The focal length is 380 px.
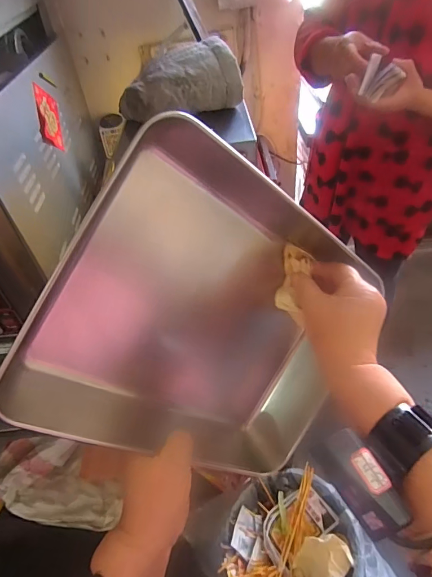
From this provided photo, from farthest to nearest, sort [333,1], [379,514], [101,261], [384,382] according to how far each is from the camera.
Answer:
1. [333,1]
2. [101,261]
3. [384,382]
4. [379,514]

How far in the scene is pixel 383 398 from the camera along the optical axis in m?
0.299

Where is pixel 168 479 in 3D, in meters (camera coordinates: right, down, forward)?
(-0.038, 0.156, 0.312)

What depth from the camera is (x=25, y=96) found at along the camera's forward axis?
0.797 metres

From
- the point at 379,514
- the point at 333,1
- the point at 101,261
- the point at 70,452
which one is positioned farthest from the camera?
the point at 70,452

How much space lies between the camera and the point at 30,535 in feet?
3.857

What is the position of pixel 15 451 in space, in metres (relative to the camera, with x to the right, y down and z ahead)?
(-0.590, 0.479, 1.128)

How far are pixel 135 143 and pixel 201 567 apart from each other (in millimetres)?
1111

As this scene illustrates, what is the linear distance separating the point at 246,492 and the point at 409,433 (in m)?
0.786

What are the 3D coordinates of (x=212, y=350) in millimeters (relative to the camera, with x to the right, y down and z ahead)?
(-5, 106, 658)

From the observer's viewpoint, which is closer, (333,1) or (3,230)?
(3,230)

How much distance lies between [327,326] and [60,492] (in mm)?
1143

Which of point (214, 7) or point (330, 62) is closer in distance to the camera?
point (330, 62)

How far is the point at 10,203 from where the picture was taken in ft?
2.306

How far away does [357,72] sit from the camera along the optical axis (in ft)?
2.295

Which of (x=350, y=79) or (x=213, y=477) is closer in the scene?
(x=350, y=79)

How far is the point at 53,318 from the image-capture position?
542mm

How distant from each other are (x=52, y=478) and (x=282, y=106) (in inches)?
57.44

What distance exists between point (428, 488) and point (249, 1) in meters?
1.286

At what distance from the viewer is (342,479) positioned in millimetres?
268

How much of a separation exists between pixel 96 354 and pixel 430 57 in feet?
2.806

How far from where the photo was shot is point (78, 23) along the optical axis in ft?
3.904

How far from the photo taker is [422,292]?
206.3cm
